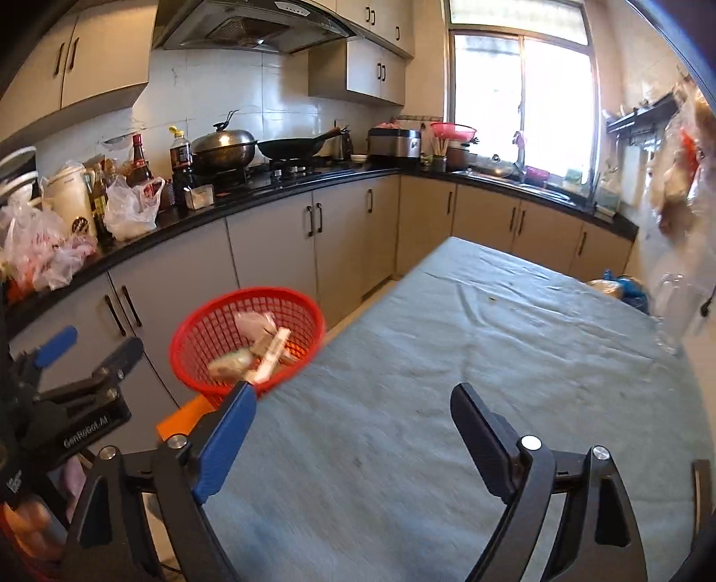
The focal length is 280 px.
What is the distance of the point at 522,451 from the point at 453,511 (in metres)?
0.143

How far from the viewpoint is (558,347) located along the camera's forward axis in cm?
30.4

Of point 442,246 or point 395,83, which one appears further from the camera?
point 395,83

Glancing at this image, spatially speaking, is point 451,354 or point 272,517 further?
point 451,354

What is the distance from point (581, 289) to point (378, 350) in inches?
19.46

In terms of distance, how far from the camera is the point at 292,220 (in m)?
0.967

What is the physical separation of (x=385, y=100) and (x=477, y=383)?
1.992 metres

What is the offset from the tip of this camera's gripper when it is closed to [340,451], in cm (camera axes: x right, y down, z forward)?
(-1.2, 8.1, 7.5)

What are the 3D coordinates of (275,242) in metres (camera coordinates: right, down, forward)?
(-0.277, -0.238, 0.938)

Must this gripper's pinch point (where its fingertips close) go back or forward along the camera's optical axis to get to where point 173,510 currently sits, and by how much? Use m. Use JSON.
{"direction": "back", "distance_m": 0.087}

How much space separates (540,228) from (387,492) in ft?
4.861

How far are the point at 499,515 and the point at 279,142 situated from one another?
4.296 ft

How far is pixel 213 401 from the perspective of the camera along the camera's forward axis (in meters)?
0.270

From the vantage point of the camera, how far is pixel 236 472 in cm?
18.0

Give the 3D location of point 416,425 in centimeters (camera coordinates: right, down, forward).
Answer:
(5.7, 10.5, 22.6)

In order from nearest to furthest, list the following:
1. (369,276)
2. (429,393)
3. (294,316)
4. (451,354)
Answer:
(429,393) → (451,354) → (294,316) → (369,276)

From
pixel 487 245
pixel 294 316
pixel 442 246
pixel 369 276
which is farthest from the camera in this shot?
pixel 369 276

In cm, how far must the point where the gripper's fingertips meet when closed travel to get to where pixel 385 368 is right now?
15.9

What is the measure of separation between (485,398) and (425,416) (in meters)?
0.071

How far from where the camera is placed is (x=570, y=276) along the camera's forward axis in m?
1.131

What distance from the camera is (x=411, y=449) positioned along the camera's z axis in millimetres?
205

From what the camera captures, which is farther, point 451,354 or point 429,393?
point 451,354

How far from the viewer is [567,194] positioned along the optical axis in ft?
4.219

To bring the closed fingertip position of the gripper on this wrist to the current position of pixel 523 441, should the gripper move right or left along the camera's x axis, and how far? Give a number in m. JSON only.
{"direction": "right", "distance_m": 0.053}

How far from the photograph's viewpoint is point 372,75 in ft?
4.157

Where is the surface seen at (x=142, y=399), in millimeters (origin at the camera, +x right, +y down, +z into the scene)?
(-664, 284, 638)

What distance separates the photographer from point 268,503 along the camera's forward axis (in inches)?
6.34
